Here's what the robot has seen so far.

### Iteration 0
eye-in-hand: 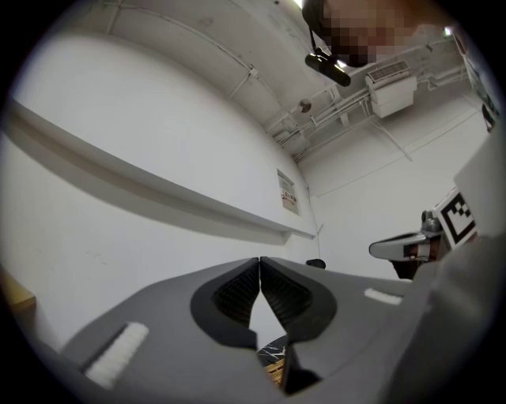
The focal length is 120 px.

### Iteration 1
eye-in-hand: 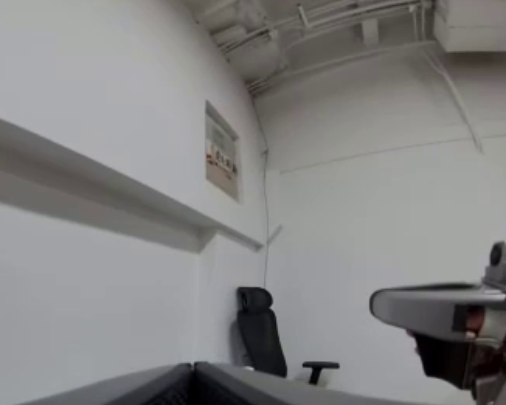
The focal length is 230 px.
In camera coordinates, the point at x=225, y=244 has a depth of 53.6 inches.
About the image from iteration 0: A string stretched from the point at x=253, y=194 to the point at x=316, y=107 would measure 77.0 inches.
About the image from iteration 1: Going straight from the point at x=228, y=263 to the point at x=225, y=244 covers 4.5 inches.
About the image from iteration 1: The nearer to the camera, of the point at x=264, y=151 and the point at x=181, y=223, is the point at x=181, y=223.
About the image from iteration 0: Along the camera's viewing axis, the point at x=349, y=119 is 65.2 inches out.
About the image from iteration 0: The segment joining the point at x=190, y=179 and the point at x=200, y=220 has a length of 10.5 inches.
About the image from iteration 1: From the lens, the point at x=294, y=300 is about 66.5 inches away.
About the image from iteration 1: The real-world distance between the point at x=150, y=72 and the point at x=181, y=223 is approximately 29.3 inches.
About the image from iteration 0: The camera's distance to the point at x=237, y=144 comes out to 39.2 inches.
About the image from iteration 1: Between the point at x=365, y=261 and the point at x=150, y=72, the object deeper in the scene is the point at x=365, y=261.
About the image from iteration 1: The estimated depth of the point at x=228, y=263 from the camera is 53.6 inches.
